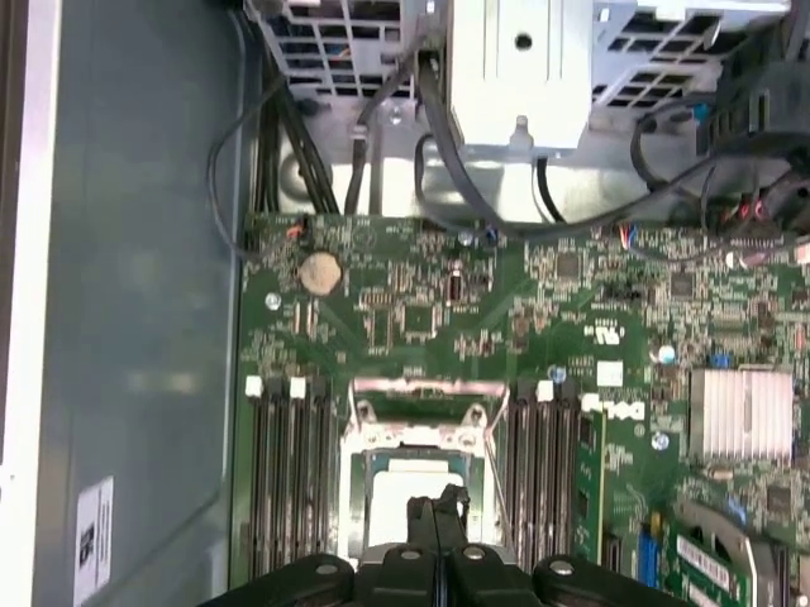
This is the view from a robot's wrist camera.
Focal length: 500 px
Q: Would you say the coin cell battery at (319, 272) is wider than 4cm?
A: no
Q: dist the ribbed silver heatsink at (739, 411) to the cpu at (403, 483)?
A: about 16.8cm
